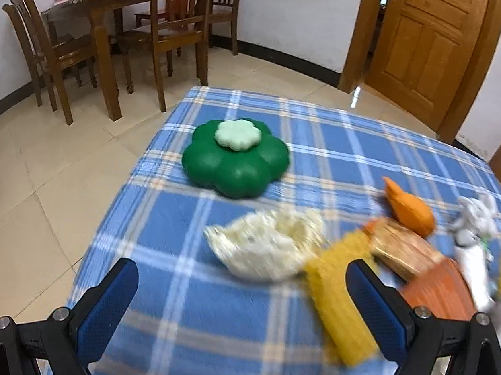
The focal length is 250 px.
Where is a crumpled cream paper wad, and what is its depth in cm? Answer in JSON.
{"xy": [267, 245], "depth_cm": 12.4}
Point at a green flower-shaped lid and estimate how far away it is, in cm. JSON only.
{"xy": [235, 161], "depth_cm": 19.4}
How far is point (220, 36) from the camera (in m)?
2.023
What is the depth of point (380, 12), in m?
1.459
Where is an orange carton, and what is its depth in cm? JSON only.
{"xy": [436, 281], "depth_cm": 10.2}
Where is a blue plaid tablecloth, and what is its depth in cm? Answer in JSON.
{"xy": [215, 357], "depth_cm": 12.1}
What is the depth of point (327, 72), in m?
1.677
